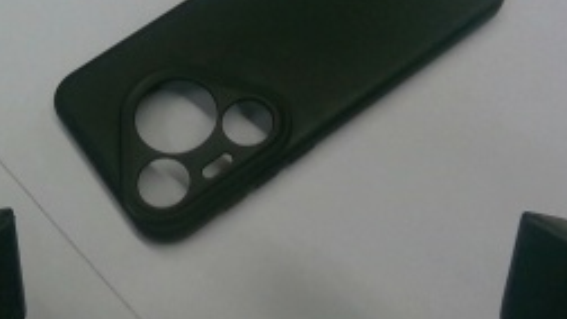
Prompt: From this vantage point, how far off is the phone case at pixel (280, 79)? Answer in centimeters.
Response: 18.2 centimeters

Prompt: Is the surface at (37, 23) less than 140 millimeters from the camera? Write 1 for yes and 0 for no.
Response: 0

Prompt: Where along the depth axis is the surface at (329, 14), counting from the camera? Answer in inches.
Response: 7.6 inches

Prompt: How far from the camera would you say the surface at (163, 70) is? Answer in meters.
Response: 0.179 meters

